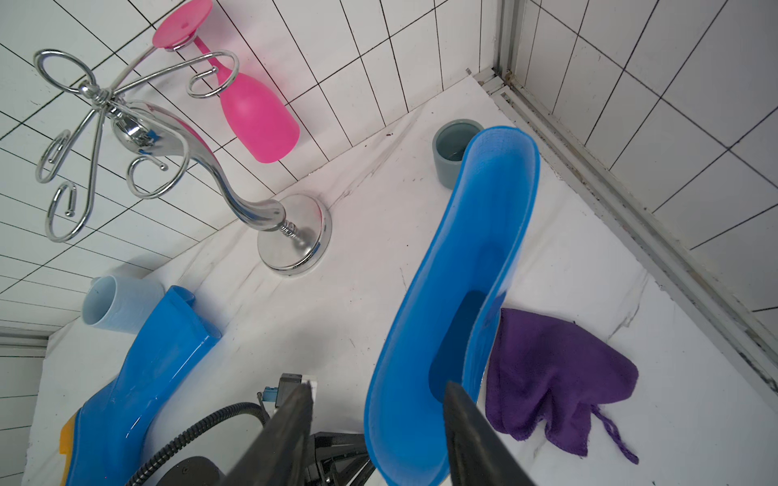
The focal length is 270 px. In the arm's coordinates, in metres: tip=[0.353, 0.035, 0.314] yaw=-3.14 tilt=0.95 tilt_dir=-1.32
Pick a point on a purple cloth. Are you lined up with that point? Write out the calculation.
Purple cloth: at (556, 370)
Going straight down, the gripper lands at: (461, 388)
Offset right in the picture ≈ 0.103 m
Offset up in the picture ≈ 0.018 m
Picture right, in the arm's axes = (cos(yaw), sin(yaw)) = (cos(-3.14), sin(-3.14)) = (-1.000, -0.002)
Picture up, in the arm's axes = (-sin(yaw), cos(yaw)) = (0.002, -1.000)
Move = offset right × picture right + offset up × picture up = 0.103 × (-1.000, -0.002) + 0.018 × (0.002, -1.000) = (-0.103, -0.018) m
Target = tip + move = (0.353, 0.035) + (-0.103, -0.018) = (0.250, 0.017) m
Distance to move = √((-0.103)² + (-0.018)²) = 0.105 m
Lined up (within 0.02 m)? 0.105 ≥ 0.02, so no
